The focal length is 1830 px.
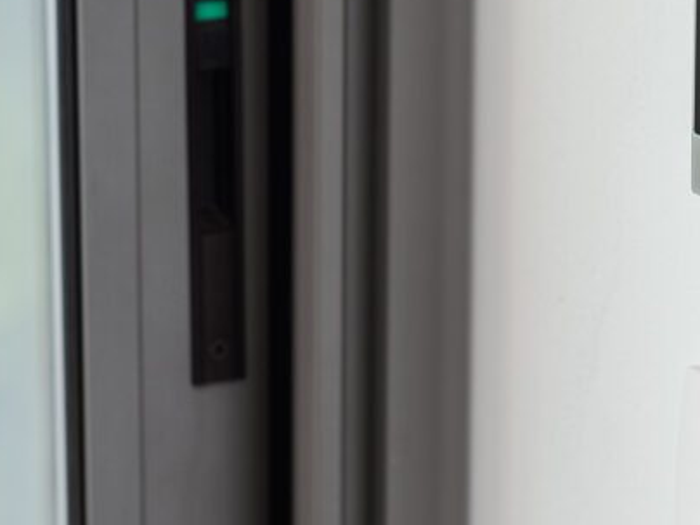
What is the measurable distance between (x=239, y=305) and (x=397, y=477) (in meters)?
0.13

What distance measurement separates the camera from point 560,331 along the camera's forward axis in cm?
87

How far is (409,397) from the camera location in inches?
38.3

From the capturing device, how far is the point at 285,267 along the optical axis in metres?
1.01

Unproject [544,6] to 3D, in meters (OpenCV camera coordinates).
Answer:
(0.09, -0.12, 0.85)

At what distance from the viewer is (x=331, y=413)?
0.98 meters

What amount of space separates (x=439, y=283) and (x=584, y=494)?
0.16 m

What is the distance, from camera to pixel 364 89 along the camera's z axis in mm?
949

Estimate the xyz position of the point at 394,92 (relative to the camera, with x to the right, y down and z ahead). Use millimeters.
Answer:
(23, -87, 935)

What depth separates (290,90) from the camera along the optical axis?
0.98 metres

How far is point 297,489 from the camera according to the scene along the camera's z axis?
1.01 m

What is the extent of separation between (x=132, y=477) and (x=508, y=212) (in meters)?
0.26

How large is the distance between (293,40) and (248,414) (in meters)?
0.22

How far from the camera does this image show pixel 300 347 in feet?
3.23

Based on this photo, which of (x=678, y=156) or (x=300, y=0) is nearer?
(x=678, y=156)

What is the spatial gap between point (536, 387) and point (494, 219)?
0.09 meters

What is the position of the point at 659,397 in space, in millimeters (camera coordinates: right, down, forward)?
(136, 59, 797)

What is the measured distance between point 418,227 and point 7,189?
8.9 inches

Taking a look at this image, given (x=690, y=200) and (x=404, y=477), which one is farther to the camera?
(x=404, y=477)

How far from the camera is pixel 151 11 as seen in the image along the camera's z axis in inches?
37.6
